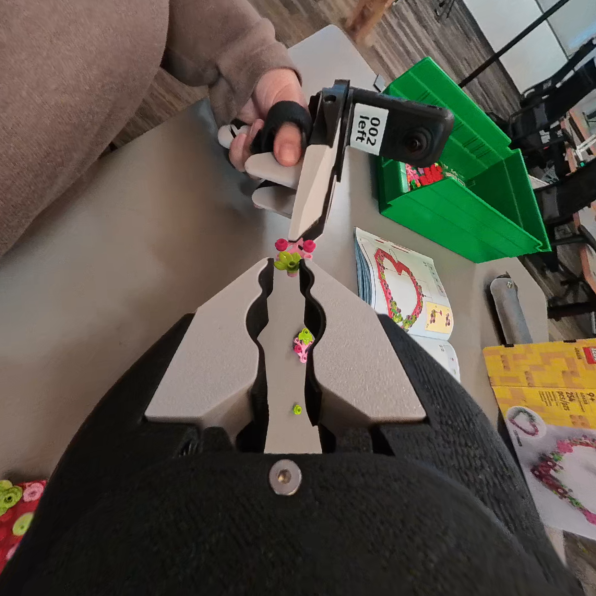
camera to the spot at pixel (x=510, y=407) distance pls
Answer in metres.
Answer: around 0.426 m
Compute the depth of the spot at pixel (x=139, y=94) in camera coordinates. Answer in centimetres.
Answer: around 17.2 cm
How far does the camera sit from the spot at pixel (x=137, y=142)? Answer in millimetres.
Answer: around 220 mm
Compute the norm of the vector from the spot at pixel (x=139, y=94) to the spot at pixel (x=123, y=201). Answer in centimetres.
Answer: around 7.4 cm
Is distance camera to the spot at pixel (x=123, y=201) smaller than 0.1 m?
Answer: no
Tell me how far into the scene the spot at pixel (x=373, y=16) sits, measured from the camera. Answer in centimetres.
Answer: around 207.2 cm
